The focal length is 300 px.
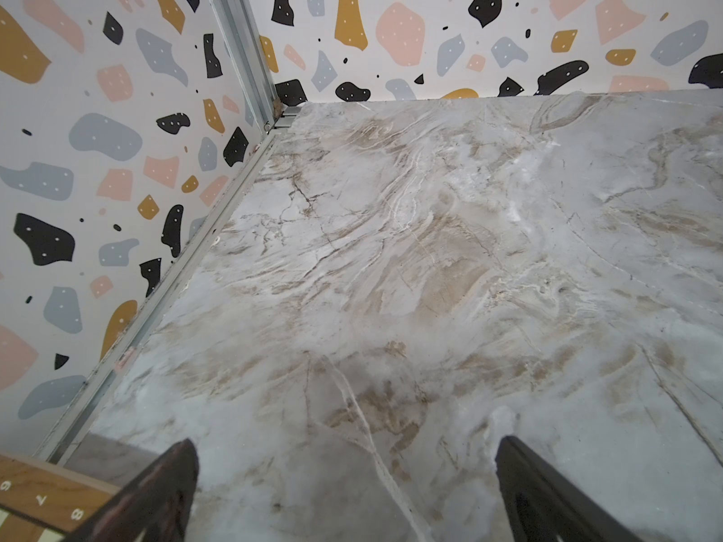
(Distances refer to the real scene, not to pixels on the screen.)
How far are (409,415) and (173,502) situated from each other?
12.7cm

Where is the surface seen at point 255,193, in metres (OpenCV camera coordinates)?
(-0.117, -0.079, 0.331)

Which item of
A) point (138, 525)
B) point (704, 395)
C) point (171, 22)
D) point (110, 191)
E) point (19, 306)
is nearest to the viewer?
point (138, 525)

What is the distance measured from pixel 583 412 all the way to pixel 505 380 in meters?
0.039

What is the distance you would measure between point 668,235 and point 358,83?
34.3 centimetres

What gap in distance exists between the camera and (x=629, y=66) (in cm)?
33.2

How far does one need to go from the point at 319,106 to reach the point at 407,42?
0.448ft

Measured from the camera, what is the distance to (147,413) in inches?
7.56

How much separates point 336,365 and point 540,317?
0.137 meters

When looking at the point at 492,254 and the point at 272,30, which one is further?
the point at 272,30

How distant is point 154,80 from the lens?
12.62 inches

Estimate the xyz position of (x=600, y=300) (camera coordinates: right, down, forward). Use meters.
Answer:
(0.156, 0.019, 0.204)

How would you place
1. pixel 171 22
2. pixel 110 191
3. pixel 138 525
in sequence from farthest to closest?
1. pixel 171 22
2. pixel 110 191
3. pixel 138 525

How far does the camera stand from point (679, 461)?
5.84 inches

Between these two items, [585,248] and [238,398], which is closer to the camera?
[238,398]

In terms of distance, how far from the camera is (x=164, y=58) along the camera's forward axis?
1.082 ft

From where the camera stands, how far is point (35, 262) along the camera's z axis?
0.761ft

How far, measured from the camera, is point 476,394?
17.7 cm

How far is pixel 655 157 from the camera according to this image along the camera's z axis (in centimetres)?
28.4

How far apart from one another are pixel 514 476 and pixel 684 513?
0.126 meters

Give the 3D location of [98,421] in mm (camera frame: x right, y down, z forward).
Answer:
(-178, 95, 192)

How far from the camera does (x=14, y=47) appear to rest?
0.706 ft

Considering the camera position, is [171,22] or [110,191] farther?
[171,22]
